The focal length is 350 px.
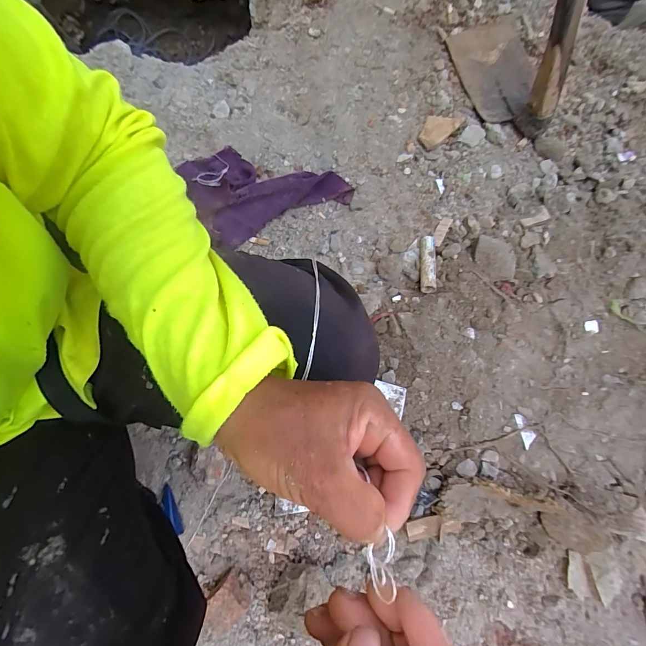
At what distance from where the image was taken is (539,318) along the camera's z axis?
608 mm

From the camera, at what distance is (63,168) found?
0.659ft

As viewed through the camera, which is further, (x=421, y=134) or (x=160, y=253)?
(x=421, y=134)

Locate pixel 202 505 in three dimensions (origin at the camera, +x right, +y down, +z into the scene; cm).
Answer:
(-18.7, 28.3, 54.4)

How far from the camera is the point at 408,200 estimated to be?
0.668m

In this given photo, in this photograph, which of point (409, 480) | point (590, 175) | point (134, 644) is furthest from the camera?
point (590, 175)

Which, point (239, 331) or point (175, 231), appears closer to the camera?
point (239, 331)

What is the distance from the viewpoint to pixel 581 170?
26.08 inches

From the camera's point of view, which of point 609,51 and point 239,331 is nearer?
point 239,331

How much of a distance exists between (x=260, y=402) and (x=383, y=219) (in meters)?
0.557

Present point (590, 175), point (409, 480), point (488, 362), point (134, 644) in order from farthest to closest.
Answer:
point (590, 175) > point (488, 362) > point (134, 644) > point (409, 480)

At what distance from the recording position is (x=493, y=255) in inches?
23.96

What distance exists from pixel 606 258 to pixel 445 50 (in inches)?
20.09

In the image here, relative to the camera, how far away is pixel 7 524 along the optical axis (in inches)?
9.36

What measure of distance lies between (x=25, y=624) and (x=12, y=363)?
15.4cm

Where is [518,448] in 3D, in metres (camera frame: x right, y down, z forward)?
(0.322, 0.205, 0.579)

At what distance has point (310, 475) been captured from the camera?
0.162 m

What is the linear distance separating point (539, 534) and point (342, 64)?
920 millimetres

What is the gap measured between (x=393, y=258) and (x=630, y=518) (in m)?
0.550

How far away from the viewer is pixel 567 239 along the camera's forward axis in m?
0.631

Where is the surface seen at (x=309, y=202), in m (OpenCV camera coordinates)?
(-0.026, -0.226, 0.652)

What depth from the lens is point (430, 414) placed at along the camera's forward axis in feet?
1.888

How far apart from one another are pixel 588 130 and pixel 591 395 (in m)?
0.518
